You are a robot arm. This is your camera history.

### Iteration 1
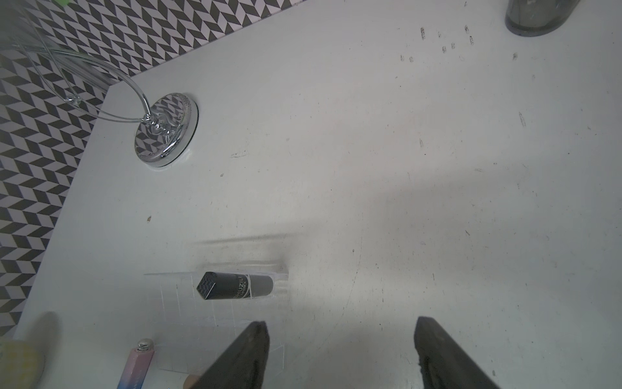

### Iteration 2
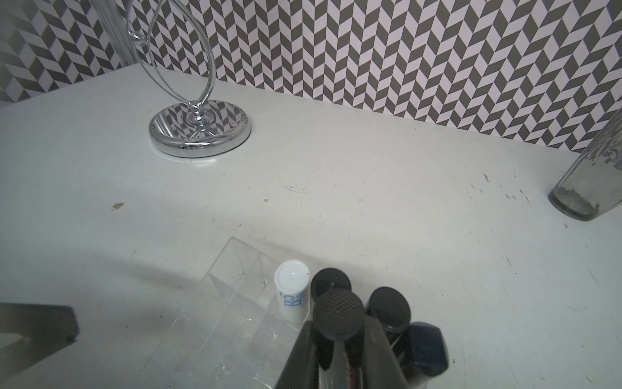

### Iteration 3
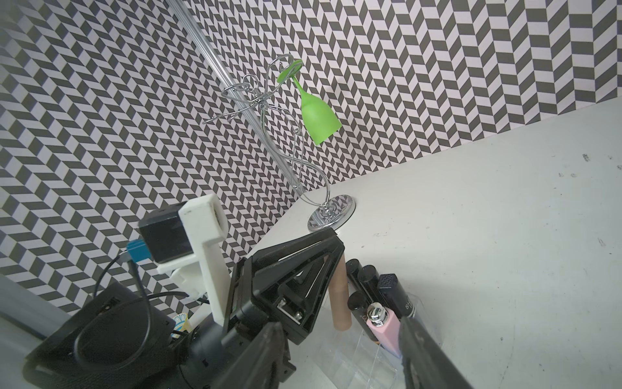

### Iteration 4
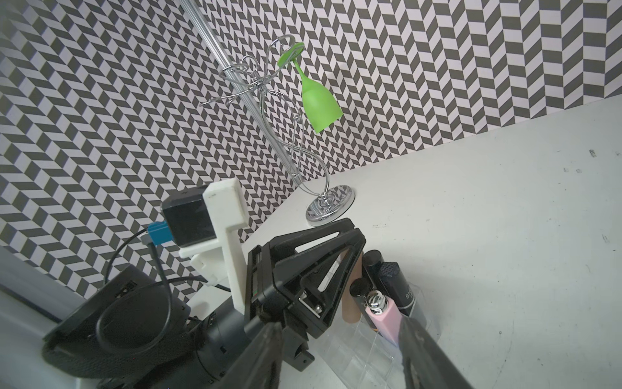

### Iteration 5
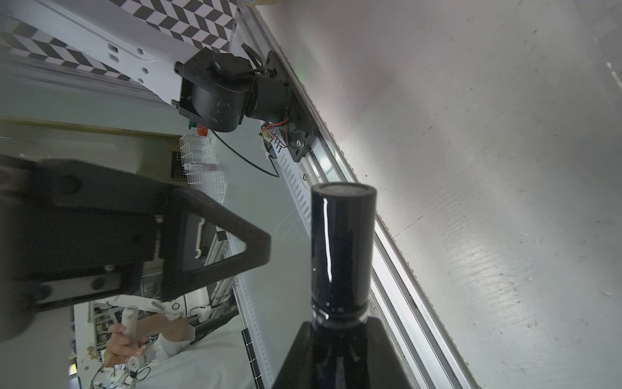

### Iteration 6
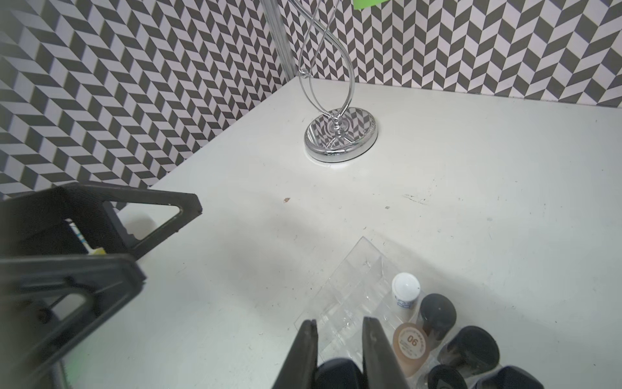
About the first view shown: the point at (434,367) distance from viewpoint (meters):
0.072
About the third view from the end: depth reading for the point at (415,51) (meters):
0.482
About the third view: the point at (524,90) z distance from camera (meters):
0.429
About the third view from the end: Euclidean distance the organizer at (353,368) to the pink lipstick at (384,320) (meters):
0.105
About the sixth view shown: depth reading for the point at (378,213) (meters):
0.317
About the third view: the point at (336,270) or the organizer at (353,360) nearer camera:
point at (336,270)
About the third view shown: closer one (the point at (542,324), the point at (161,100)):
point at (542,324)
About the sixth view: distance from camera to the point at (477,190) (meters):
0.308
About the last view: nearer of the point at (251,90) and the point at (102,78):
point at (102,78)
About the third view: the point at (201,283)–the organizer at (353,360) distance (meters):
0.197
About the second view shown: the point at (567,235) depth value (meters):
0.303
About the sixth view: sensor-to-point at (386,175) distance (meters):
0.361
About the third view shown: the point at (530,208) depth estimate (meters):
0.300
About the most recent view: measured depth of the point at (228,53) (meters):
0.562
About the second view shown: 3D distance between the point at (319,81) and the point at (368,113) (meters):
0.129
